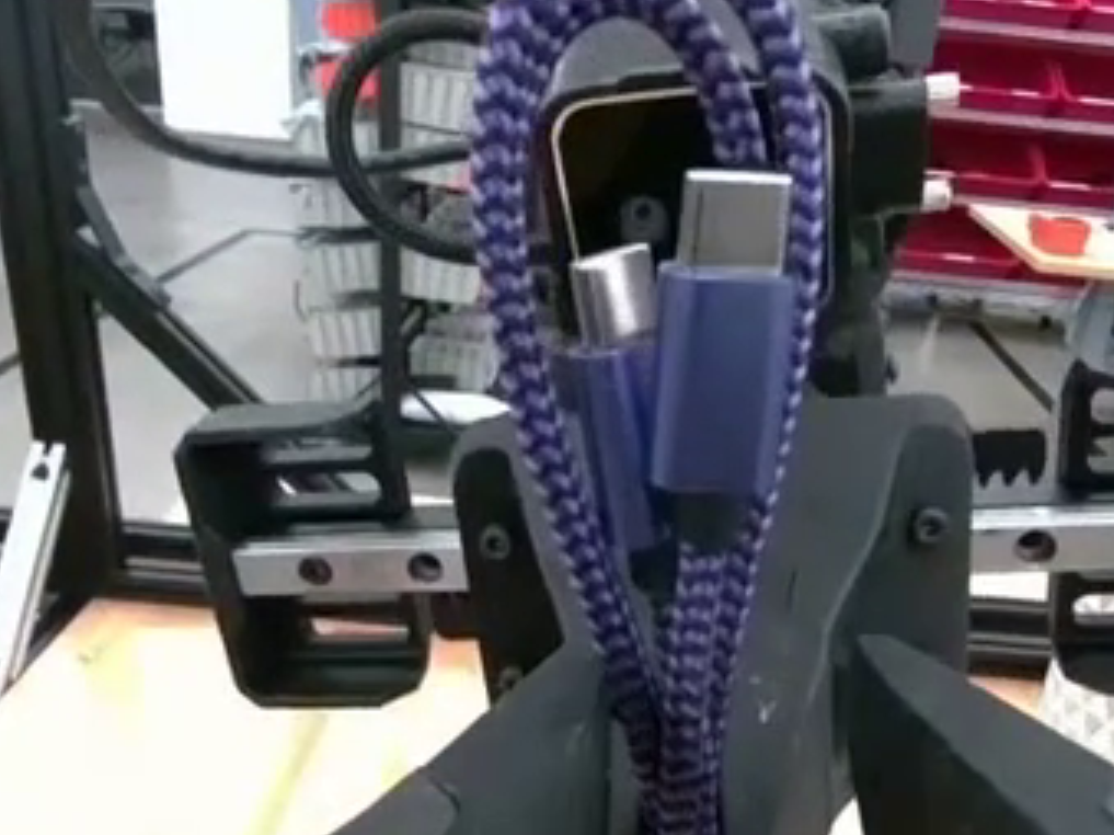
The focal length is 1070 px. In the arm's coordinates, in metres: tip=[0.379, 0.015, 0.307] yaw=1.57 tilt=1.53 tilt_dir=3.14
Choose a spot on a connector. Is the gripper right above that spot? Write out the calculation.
Connector: at (724, 363)
Where the gripper would land: (714, 738)
Gap right in the image ~ -0.005 m
Gap up in the image ~ -0.012 m (measured in the arm's xy plane; from this camera angle, the point appears above the landing spot)
Image right, in the arm's axes = (cos(yaw), sin(yaw)) = (cos(1.57), sin(1.57)) = (0.001, 1.000)
Image up, in the arm's axes = (-sin(yaw), cos(yaw)) = (-1.000, 0.001)
Move = gap right * image right + gap up * image up = -0.005 * (0.001, 1.000) + (-0.012) * (-1.000, 0.001) = (0.012, -0.005) m
Target = tip + move = (0.379, 0.015) + (0.012, -0.005) = (0.391, 0.010) m
Distance to move = sqrt(0.012**2 + (-0.005)**2) = 0.013 m
Lined up (within 0.02 m)? 0.013 < 0.02, so yes
